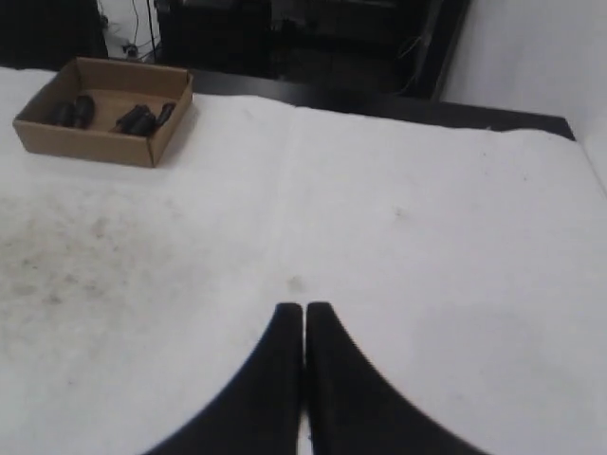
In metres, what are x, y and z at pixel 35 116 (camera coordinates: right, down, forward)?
(-0.312, -0.104, 0.545)

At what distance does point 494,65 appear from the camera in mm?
974

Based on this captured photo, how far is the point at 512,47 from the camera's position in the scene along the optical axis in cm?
88.9

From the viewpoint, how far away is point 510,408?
0.358m

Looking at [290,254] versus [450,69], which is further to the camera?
[450,69]

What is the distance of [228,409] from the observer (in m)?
0.071

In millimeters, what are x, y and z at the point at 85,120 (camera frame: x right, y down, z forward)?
(-264, -102, 565)

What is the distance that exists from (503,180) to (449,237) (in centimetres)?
12.8

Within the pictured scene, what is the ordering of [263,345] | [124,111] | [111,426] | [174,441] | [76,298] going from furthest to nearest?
1. [124,111]
2. [76,298]
3. [111,426]
4. [263,345]
5. [174,441]

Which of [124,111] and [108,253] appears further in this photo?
[124,111]

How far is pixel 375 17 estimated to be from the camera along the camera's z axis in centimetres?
250.7

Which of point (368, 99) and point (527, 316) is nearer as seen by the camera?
point (527, 316)

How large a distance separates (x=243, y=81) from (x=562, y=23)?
19.09 inches

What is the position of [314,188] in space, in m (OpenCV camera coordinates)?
(0.011, -0.019, 0.519)

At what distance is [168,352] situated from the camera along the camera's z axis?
1.212 ft

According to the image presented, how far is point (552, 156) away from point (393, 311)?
0.337m

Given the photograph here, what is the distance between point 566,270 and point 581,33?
0.371 meters

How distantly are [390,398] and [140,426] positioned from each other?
12.21 inches

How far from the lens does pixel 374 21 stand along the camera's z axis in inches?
97.74

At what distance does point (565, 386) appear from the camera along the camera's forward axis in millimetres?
374

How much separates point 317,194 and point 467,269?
0.172m

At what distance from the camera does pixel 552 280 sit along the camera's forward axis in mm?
452

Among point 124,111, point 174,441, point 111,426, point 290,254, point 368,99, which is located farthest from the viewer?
point 368,99
